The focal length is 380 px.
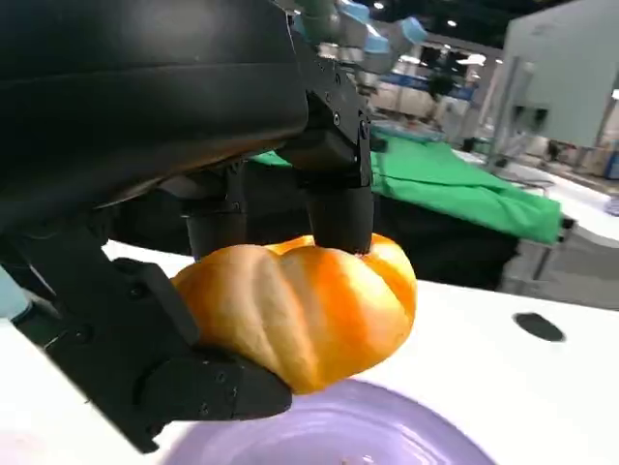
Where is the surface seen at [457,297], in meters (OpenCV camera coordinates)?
(0.182, 0.081, 0.483)

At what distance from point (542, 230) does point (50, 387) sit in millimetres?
698

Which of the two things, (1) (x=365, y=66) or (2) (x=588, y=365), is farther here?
(1) (x=365, y=66)

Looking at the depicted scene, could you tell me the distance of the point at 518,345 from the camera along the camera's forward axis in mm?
401

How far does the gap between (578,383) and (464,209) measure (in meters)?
0.348

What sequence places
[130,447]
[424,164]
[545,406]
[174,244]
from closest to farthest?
[130,447] → [545,406] → [174,244] → [424,164]

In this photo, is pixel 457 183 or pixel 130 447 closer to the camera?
pixel 130 447

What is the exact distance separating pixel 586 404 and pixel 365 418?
8.63 inches

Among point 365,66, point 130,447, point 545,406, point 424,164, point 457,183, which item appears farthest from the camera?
point 365,66

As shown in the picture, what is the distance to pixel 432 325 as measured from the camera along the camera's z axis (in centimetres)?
41.0

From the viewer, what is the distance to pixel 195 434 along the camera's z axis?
21.0 cm

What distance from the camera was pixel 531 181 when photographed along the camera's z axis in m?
1.038

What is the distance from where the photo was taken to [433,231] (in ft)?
2.208

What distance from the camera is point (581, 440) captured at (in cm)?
28.9

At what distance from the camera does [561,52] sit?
3.249 ft

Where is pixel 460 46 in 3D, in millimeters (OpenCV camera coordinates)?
(1573, -2020, 4067)

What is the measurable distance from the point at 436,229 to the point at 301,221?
9.39 inches

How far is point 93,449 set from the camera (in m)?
0.212

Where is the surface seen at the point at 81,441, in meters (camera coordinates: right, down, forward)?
(-0.133, 0.119, 0.215)

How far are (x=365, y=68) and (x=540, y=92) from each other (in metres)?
0.505

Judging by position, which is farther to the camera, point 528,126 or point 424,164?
point 528,126

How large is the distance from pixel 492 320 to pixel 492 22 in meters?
4.599

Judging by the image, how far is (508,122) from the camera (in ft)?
3.815
